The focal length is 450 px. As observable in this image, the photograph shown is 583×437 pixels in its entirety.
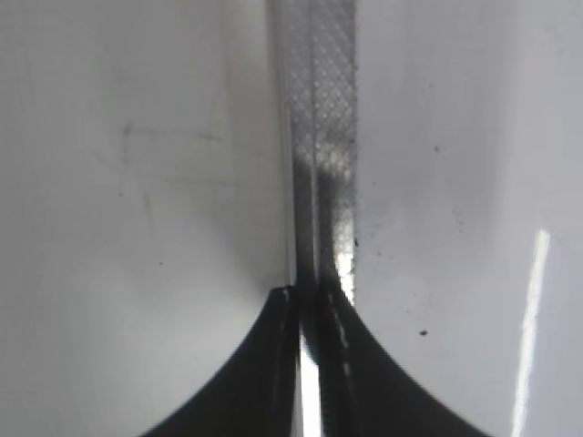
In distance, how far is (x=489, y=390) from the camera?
14.6 cm

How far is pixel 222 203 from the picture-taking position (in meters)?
0.115

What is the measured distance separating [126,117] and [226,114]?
0.023m

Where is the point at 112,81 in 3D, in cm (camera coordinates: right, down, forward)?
(-4.1, -2.8, 10.4)

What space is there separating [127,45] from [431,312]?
0.109m

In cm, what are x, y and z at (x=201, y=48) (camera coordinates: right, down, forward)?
(-2.1, -3.6, 10.4)

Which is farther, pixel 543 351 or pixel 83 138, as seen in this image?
pixel 543 351

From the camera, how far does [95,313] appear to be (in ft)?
0.396

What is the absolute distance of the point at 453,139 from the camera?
0.394 ft

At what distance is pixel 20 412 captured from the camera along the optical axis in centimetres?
12.6

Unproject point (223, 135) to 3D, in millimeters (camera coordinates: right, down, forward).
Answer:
(-17, -17, 110)

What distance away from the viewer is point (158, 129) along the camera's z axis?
10.8cm

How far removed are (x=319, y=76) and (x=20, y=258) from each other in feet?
0.286

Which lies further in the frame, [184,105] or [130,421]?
[130,421]

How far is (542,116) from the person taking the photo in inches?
4.81

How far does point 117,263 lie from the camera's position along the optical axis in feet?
0.383

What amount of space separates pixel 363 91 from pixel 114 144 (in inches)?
2.43

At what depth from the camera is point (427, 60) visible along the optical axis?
113 millimetres

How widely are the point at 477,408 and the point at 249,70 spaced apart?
128mm

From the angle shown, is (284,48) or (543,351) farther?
(543,351)

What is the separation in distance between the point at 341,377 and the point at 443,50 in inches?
3.23
